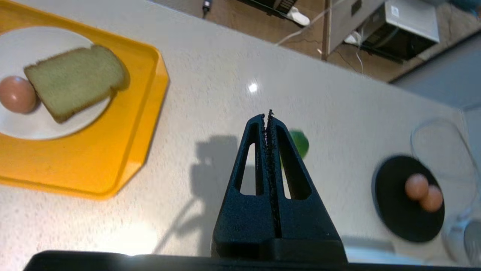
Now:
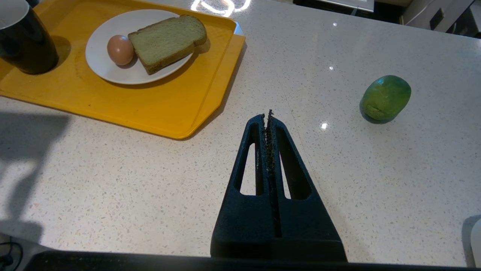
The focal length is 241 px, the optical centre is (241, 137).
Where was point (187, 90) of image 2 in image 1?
[107, 140]
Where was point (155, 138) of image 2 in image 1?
[75, 199]
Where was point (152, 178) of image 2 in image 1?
[77, 243]
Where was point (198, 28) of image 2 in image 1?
[114, 69]
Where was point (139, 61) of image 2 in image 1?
[43, 105]
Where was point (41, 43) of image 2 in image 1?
out of view
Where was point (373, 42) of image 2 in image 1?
[289, 78]
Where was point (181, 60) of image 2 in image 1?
[97, 106]
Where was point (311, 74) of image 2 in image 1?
[231, 117]
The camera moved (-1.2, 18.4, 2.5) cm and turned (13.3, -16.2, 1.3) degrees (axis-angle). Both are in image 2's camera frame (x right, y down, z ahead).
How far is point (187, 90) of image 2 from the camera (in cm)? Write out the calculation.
Same point in image 1: (107, 140)
Lens distortion: small
With the camera's turn undone = (107, 140) rotated by (-13.3, 16.2, -1.3) degrees = (184, 196)
Parallax in y = 196 - 90 = 106 px
Pixels from centre = 196 - 137 = 59 px
Depth = (focal length × move down - pixels from centre × move ahead) / parallax = (241 × 18.4 - 59 × 2.5) / 106 = (4434.4 - 147.5) / 106 = 4286.9 / 106 = 40.4 cm
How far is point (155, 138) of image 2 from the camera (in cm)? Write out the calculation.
Same point in image 1: (75, 199)
Lens distortion: small
With the camera's turn undone = (75, 199) rotated by (-13.3, 16.2, -1.3) degrees = (154, 253)
Parallax in y = 253 - 138 = 115 px
Pixels from centre = 253 - 137 = 116 px
Depth = (focal length × move down - pixels from centre × move ahead) / parallax = (241 × 18.4 - 116 × 2.5) / 115 = (4434.4 - 290) / 115 = 4144.4 / 115 = 36.0 cm
